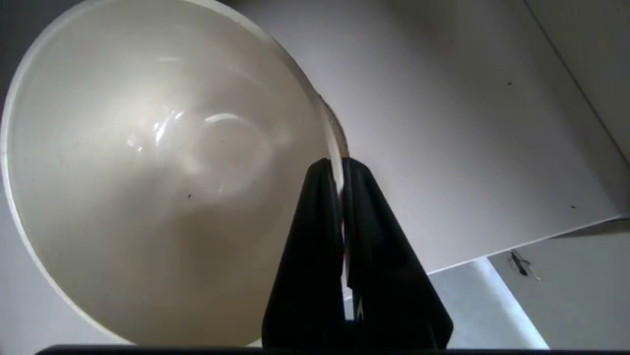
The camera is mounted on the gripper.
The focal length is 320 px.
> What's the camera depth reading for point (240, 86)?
17.5cm
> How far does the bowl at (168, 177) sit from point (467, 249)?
19.6cm
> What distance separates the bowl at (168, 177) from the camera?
19.9cm
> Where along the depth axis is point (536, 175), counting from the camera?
20.5cm
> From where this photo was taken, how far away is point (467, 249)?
20.9cm
